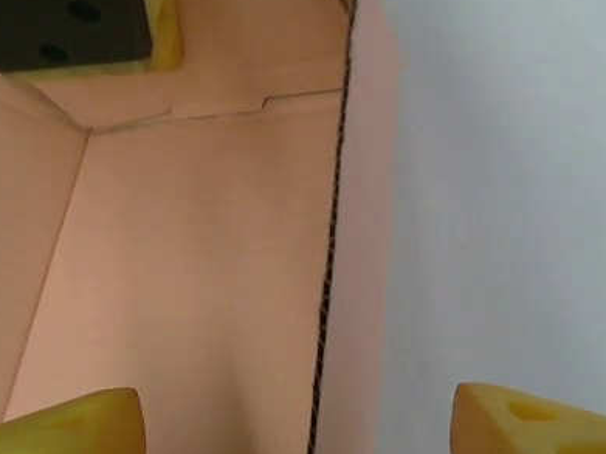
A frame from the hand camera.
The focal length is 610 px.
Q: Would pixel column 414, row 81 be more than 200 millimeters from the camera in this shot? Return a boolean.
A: True
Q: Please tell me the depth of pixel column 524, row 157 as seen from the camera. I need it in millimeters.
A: 249 millimeters
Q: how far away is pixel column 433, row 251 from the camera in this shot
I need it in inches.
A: 8.7 inches
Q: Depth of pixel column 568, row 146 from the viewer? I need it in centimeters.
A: 25.9 centimeters
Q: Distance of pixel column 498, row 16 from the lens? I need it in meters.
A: 0.266 meters
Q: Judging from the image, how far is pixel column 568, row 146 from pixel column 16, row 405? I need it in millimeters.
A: 228 millimeters
